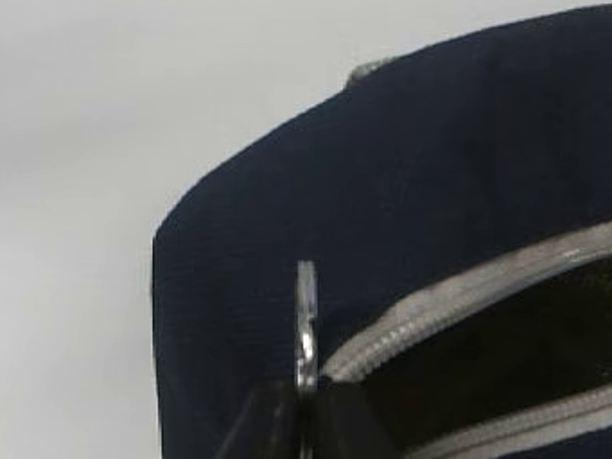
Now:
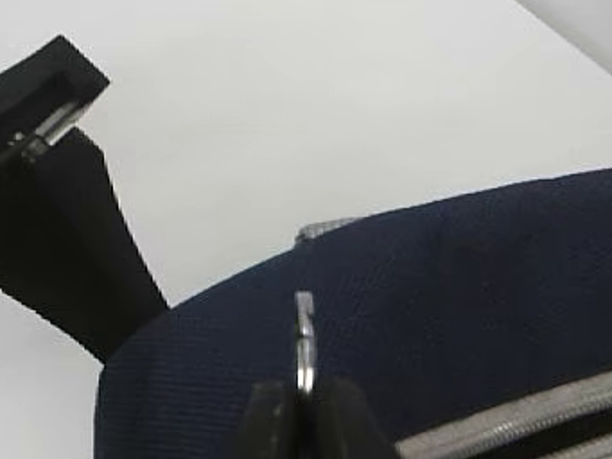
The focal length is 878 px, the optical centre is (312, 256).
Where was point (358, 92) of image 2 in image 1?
[393, 1]
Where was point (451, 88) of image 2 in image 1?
out of view
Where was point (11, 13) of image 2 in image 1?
out of view
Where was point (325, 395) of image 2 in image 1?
on the gripper
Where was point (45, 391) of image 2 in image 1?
[86, 299]
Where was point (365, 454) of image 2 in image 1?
on the gripper
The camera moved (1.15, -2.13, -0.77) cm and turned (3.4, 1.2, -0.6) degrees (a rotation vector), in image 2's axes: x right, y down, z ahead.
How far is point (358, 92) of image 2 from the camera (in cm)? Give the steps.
In image 1: (393, 1)
Lens distortion: small
With the camera's turn undone = (393, 1) rotated by (-3.4, -1.2, 0.6) degrees = (376, 58)
Parallax in y = 58 − 92 = -34 px
Pixels from centre = 58 − 256 = -198 px
Depth = (focal length × move down − pixels from centre × move ahead) ÷ parallax = (878 × (-2.13) − (-198) × (-0.77)) ÷ (-34) = (-1870.14 − 152.46) ÷ (-34) = -2022.6 ÷ (-34) = 59.5 cm
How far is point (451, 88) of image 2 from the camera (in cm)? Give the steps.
In image 1: out of view, so can't triangulate
Depth ≈ 59.7 cm
